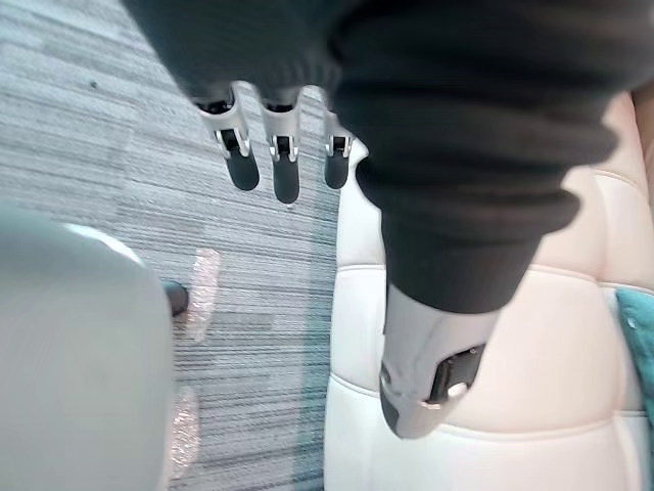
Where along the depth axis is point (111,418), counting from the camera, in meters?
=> 0.172 m.
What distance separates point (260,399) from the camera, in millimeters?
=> 600 mm.
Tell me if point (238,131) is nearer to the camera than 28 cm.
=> Yes.
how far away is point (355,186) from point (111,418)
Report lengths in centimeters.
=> 47.1 cm.
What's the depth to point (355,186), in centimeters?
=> 56.0 cm.
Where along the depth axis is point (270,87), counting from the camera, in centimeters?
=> 7.8 cm.
